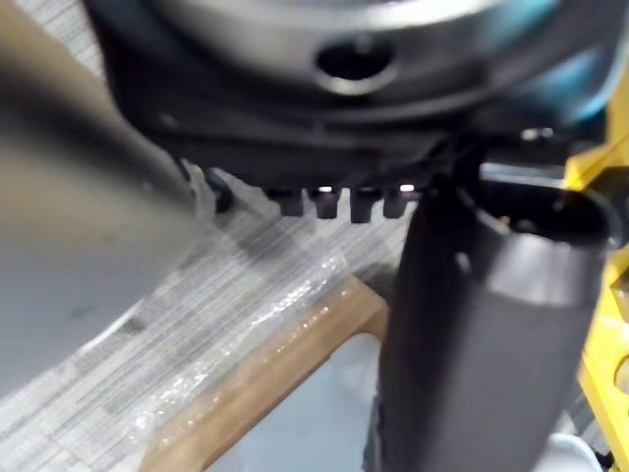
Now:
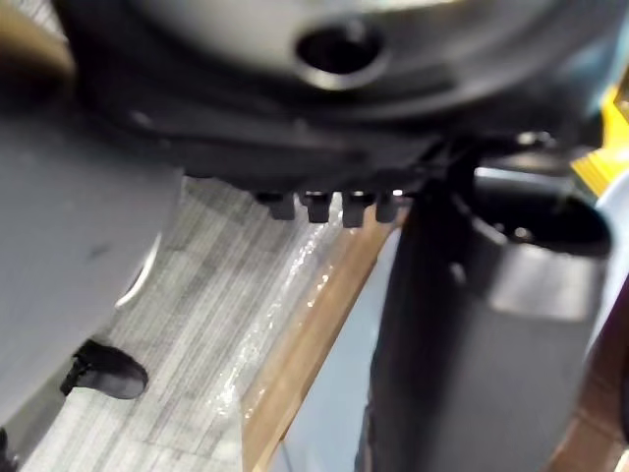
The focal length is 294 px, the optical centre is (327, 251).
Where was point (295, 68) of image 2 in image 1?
moved
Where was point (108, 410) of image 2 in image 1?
[28, 392]
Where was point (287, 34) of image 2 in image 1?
moved
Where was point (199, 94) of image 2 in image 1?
on the gripper
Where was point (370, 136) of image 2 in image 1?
on the gripper
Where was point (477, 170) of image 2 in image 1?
moved
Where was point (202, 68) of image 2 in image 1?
on the gripper
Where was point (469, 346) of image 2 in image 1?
moved
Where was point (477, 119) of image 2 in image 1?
on the gripper
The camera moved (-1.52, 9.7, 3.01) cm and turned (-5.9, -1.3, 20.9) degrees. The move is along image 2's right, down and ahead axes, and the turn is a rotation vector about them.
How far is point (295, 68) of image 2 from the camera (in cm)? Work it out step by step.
Match in image 1: it moved, so can't triangulate
Depth ≈ 4.3 cm
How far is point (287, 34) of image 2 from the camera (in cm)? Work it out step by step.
Match in image 1: it moved, so can't triangulate
Depth ≈ 4.0 cm
